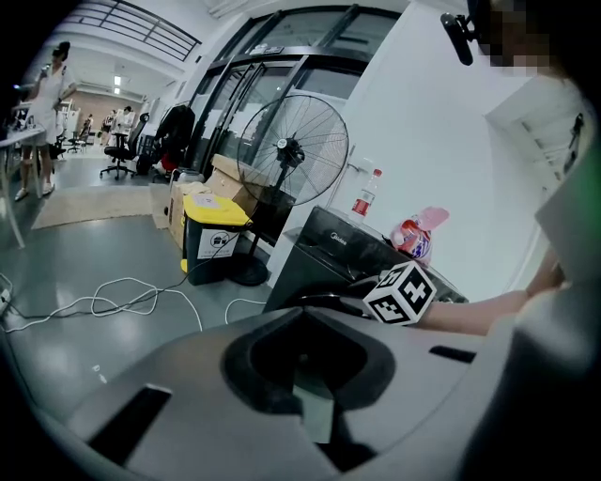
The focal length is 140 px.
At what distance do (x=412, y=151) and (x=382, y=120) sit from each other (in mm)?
342

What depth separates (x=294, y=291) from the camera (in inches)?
18.00

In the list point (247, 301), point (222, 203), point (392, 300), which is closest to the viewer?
point (392, 300)

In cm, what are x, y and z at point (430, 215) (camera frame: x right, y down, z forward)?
(36.3, -6.8, 31.4)

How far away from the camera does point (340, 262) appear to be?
0.383m

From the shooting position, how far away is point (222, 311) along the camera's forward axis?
798 mm

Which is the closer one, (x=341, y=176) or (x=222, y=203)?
(x=222, y=203)

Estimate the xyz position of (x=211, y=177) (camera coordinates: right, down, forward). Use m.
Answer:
(-0.966, -0.676, 1.301)

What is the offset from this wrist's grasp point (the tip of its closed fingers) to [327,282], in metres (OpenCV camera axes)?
(0.068, 0.072, 0.294)

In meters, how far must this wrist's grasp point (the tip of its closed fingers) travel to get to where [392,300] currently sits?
0.140

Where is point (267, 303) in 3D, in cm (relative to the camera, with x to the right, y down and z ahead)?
(-13.5, 25.2, 51.9)

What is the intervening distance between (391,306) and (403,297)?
0.084ft

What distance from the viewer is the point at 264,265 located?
1.401 meters

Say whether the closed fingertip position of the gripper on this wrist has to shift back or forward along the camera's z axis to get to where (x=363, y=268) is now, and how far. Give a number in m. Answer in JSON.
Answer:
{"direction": "forward", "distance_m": 0.249}

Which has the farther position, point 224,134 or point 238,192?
point 224,134

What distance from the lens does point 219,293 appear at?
903 mm

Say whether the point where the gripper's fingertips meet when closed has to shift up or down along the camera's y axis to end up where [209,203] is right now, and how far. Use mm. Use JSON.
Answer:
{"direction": "up", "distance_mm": 278}

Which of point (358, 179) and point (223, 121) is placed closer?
point (358, 179)

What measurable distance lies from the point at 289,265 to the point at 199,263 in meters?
0.690

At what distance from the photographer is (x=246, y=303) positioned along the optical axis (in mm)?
952

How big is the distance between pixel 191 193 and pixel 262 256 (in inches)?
37.66

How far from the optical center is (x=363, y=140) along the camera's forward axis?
918 mm

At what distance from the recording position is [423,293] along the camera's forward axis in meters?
0.166

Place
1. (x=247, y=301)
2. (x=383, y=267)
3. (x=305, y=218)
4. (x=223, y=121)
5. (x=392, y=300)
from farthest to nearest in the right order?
(x=223, y=121), (x=305, y=218), (x=247, y=301), (x=383, y=267), (x=392, y=300)

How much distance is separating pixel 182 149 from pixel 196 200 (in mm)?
2353

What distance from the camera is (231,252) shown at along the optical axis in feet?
3.028

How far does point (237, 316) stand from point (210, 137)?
2627 mm
